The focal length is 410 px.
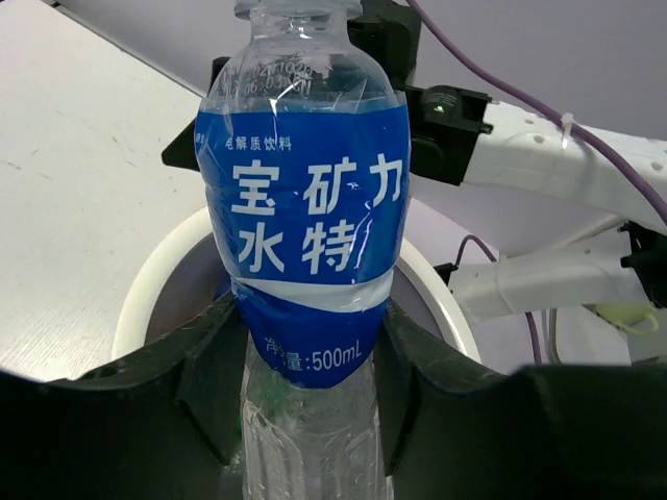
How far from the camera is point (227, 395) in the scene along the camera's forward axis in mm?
111

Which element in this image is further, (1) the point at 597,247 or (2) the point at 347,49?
(1) the point at 597,247

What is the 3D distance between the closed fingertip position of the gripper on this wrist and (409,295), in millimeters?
213

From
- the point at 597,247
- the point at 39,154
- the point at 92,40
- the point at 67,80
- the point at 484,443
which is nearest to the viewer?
the point at 484,443

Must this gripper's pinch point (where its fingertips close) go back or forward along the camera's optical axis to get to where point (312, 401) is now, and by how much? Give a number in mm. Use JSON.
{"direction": "back", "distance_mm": 26}

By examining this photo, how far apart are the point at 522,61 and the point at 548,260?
0.308 m

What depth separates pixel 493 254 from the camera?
831 mm

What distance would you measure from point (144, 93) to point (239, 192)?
25.41 inches

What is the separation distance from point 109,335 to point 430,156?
39.1 centimetres

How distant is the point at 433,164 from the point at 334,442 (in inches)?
10.79

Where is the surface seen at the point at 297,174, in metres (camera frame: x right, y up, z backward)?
(-0.006, 0.018, -0.093)

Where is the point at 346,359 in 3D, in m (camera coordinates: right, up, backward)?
(0.006, -0.030, -0.117)

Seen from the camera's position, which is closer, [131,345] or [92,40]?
[131,345]

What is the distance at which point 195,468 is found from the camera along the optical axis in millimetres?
86

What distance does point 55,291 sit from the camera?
45.3cm

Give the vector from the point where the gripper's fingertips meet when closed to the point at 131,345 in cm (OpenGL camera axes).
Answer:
(-9.3, -3.0, -5.8)

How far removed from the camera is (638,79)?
1.752ft

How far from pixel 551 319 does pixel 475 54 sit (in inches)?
21.39

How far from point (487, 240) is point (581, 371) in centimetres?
86.0

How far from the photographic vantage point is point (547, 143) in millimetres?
324

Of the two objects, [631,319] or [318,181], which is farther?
[631,319]

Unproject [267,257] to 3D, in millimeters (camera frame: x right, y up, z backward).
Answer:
(-15, -1, -103)

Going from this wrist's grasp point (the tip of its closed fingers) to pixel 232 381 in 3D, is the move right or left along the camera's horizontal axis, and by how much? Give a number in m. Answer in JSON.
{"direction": "left", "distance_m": 0.021}

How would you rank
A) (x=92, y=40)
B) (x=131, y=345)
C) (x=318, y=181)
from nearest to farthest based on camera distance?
(x=318, y=181)
(x=131, y=345)
(x=92, y=40)

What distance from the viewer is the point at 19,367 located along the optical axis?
407 mm

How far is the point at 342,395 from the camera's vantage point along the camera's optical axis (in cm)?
12.4

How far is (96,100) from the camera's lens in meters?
0.591
